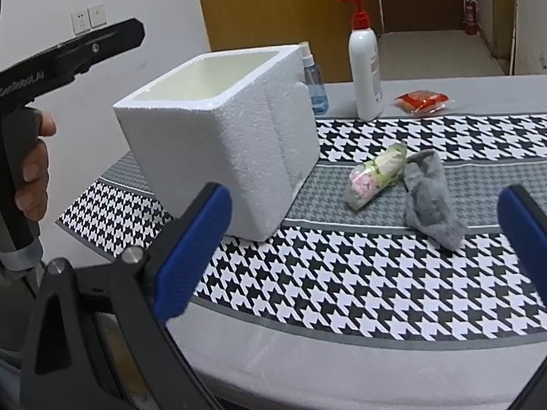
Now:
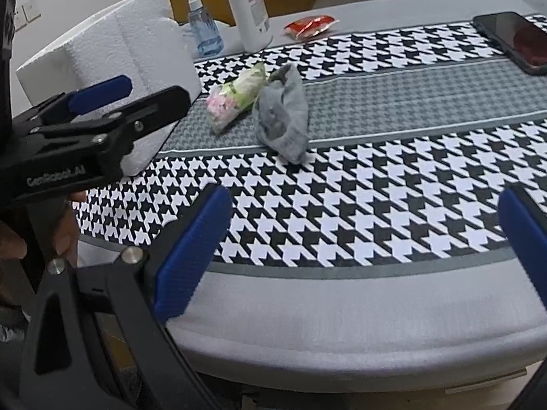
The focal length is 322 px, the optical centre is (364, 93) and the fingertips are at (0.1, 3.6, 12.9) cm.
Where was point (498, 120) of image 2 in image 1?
out of view
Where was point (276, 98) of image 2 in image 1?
[438, 190]
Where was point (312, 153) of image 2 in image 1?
[460, 239]
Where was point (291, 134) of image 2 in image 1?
[453, 225]
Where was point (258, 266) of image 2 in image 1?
[430, 341]
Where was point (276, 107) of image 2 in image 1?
[439, 199]
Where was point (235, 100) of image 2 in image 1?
[377, 180]
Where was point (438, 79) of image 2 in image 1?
out of view
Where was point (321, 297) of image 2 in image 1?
[488, 363]
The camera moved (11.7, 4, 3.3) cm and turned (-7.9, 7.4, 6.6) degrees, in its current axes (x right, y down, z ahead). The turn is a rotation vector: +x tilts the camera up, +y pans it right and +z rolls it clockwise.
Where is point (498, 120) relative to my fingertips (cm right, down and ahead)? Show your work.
In image 1: out of view, so can't triangulate
Estimated depth ≈ 27.4 cm
Right of the camera ≈ 12.2 cm
Down from the camera ≈ 2.4 cm
Offset = (right, down, depth) − fingertips = (12.2, 2.4, 27.4) − (0.1, 3.6, 12.9) = (12.1, -1.2, 14.5) cm
Would closing now pinch that exact spot? no
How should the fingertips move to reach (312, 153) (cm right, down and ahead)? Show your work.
In image 1: (460, 239)
Lens distortion: too large to triangulate
Estimated depth ≈ 27.9 cm
Right of the camera = (x − centre x) × depth / focal length = (312 − 364) × 27.9 / 322 = -4.5 cm
Down from the camera = (y − centre y) × depth / focal length = (153 − 93) × 27.9 / 322 = 5.2 cm
Offset = (right, down, depth) − fingertips = (-4.5, 5.2, 27.9) − (0.1, 3.6, 12.9) = (-4.6, 1.6, 15.0) cm
Would closing now pinch that exact spot? no
